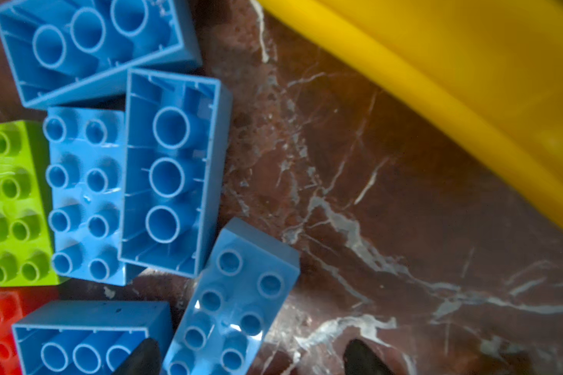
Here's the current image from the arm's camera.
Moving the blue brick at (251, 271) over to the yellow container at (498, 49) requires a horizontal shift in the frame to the right.
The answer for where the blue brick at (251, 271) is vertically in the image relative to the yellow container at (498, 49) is down.
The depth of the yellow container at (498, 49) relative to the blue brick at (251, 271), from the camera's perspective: closer.
